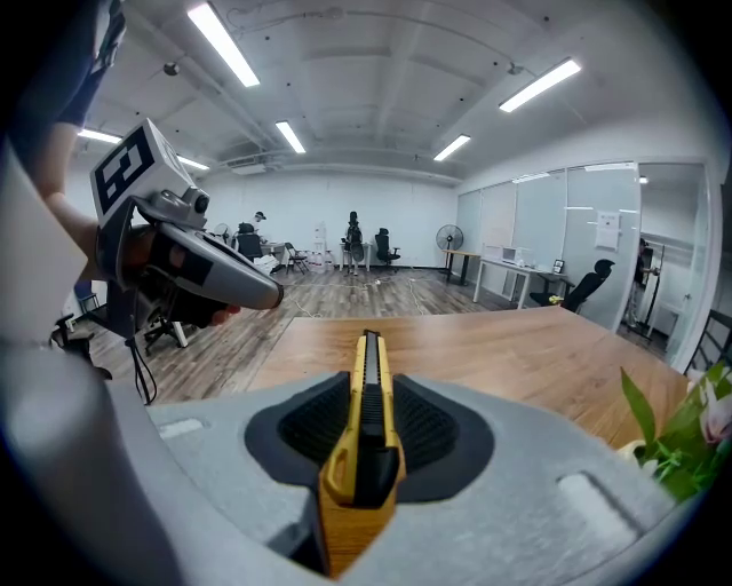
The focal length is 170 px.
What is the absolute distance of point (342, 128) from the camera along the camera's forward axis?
3.468 meters

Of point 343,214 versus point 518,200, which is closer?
point 518,200

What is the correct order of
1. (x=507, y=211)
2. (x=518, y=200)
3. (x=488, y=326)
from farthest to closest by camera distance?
(x=507, y=211) > (x=518, y=200) > (x=488, y=326)

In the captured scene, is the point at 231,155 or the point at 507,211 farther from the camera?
the point at 231,155

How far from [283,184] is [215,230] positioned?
276.9 centimetres

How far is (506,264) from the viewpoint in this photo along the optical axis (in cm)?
206.4

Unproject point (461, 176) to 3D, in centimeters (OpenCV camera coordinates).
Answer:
(284.4, -346.7, 439.7)

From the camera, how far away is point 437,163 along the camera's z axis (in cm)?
432.1

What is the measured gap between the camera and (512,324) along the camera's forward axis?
402 millimetres

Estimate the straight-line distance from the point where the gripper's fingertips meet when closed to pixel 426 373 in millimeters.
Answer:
200

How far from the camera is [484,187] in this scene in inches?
138.03

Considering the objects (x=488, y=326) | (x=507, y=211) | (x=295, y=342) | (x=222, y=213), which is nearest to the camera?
(x=295, y=342)

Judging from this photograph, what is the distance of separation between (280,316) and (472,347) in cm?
227.8

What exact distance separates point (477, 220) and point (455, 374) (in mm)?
4987

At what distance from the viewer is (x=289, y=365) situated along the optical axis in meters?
0.269

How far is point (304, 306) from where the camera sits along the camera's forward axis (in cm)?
248.8

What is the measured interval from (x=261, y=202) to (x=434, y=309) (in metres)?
5.731

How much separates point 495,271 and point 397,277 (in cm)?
233.4

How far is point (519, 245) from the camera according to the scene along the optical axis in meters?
2.693

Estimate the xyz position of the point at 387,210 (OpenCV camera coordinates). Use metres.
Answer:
(0.548, -2.388, 4.904)

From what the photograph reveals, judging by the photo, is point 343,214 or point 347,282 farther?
point 343,214

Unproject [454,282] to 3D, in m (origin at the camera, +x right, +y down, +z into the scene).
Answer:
(2.164, -0.190, 4.106)

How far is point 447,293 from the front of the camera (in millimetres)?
3246

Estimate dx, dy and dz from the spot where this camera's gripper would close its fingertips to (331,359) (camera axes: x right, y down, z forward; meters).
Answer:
(-0.060, 0.072, 0.184)

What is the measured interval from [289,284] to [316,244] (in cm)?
191.8

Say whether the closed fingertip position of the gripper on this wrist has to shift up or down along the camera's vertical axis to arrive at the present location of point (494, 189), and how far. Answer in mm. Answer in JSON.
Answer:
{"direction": "up", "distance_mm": 2405}

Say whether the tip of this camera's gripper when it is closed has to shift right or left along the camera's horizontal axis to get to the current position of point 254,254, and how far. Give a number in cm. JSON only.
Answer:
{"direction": "left", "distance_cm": 211.1}
